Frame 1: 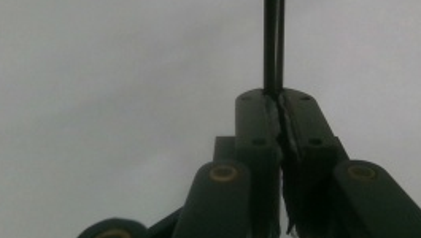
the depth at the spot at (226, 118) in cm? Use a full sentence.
Along the camera's viewing axis, the spot at (226, 118) is 15.2cm out.
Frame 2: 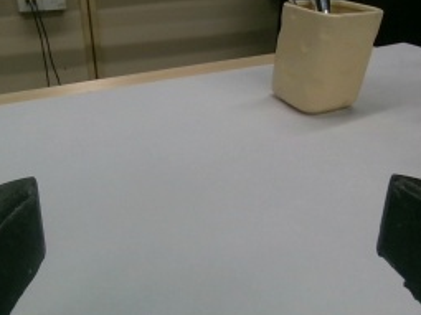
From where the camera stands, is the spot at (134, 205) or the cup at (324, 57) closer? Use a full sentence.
Of the two, the spot at (134, 205) and the cup at (324, 57), the one nearest the camera is the spot at (134, 205).
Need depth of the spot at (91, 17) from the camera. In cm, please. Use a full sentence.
Relative to the camera, the spot at (91, 17) sits at a depth of 141.6cm.
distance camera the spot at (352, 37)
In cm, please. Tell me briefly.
The depth of the spot at (352, 37) is 37.6cm.
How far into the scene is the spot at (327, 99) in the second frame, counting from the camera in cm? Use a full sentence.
The spot at (327, 99) in the second frame is at a depth of 41.0cm.
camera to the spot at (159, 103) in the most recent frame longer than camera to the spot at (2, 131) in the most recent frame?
yes
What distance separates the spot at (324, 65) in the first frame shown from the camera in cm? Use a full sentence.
In camera coordinates, the spot at (324, 65) in the first frame shown has a depth of 16.2cm.
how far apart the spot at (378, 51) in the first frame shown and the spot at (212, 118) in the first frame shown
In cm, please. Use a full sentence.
In the real scene, the spot at (378, 51) in the first frame shown and the spot at (212, 118) in the first frame shown are separated by 9.2cm, point to point.
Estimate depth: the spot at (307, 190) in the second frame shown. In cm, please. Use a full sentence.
The camera sees the spot at (307, 190) in the second frame shown at a depth of 30.0cm.
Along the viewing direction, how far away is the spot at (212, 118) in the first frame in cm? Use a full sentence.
The camera is separated from the spot at (212, 118) in the first frame by 15.1cm.
